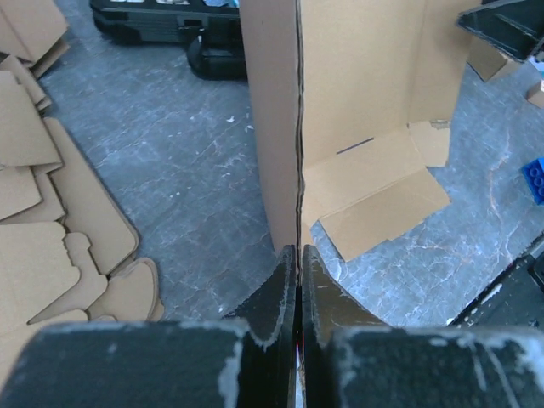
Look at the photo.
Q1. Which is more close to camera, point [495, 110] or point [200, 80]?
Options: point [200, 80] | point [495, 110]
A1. point [200, 80]

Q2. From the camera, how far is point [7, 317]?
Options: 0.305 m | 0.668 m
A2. 0.305 m

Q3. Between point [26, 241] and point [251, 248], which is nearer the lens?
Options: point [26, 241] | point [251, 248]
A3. point [26, 241]

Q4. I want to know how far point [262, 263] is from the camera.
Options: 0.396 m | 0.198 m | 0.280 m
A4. 0.396 m

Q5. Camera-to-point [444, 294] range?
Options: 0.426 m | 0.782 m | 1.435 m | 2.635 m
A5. 0.426 m

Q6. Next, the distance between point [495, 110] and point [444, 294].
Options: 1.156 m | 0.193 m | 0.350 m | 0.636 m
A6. 0.350 m

